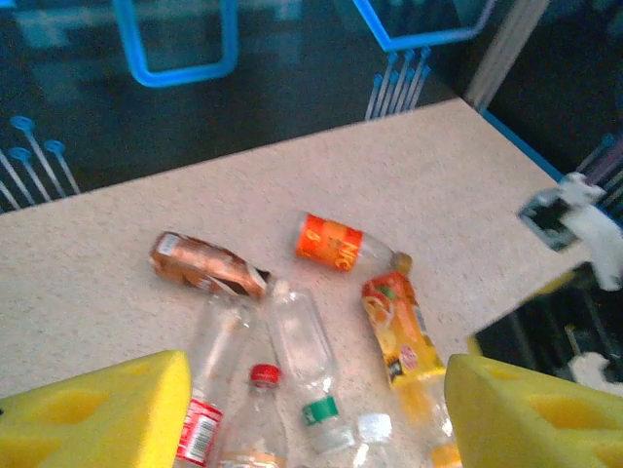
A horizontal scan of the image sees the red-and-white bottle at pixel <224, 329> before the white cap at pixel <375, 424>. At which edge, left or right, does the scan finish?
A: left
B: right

B

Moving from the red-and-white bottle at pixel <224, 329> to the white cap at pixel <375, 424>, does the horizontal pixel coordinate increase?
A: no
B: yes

B

